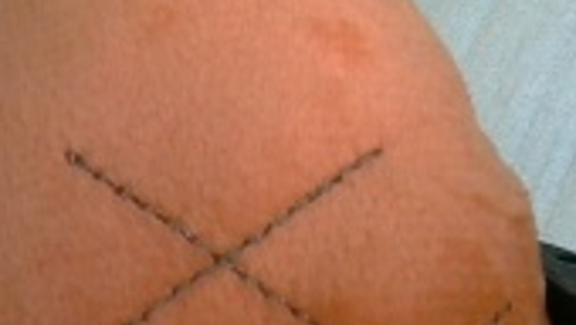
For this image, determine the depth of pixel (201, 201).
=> Maybe 0.063 m.
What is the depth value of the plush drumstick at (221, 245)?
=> About 0.063 m from the camera.
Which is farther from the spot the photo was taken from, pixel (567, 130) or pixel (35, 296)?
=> That would be pixel (567, 130).
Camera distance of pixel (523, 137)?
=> Roughly 0.132 m from the viewpoint.
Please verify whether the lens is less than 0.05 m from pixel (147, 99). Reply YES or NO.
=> NO.
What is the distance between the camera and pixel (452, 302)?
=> Looks like 0.069 m.
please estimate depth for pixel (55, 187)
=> Roughly 0.063 m.
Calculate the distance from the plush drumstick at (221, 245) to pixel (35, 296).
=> Roughly 0.017 m.
